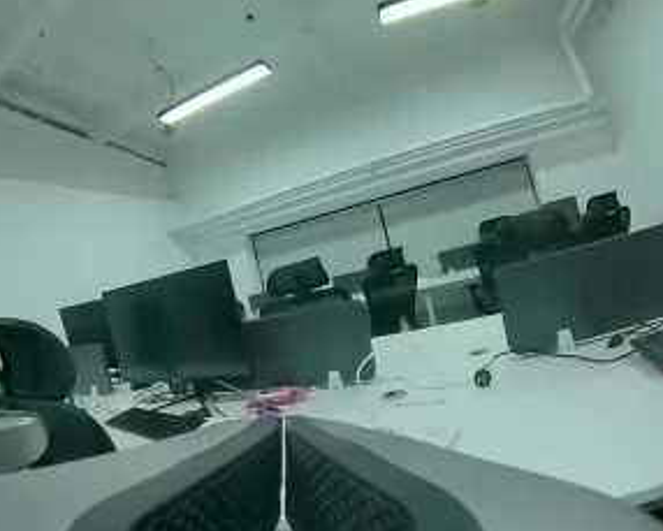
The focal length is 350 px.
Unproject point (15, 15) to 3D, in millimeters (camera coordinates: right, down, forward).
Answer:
(-2383, -1926, 1656)

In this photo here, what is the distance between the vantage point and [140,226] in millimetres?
3890

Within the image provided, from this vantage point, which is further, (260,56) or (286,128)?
(286,128)

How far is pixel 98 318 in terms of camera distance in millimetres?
1548

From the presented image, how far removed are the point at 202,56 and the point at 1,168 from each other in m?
2.272

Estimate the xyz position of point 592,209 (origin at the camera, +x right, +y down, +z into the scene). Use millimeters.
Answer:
(2370, -465, 2836)

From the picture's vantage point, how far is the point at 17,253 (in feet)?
7.741

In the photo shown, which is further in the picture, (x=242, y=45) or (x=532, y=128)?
(x=532, y=128)

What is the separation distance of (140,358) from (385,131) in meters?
3.467

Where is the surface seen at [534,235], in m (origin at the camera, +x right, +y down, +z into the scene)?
(1.032, -0.141, 1.685)

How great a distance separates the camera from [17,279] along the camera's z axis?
231.1 cm

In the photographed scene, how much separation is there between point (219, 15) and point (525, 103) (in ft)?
10.477

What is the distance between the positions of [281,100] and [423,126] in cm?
175.1

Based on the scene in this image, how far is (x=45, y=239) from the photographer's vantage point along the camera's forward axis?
2.660 m

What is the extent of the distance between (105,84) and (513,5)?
4446 mm

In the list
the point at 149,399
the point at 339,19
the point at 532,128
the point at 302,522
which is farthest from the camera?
the point at 532,128

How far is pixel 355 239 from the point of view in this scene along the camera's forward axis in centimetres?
445.8

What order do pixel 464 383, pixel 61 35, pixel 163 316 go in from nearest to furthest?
pixel 464 383
pixel 163 316
pixel 61 35

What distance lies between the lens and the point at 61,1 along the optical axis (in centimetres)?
167.8

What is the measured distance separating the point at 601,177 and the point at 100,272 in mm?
5540

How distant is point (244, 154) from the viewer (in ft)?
13.979

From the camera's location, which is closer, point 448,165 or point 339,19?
point 339,19

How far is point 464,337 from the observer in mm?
1284
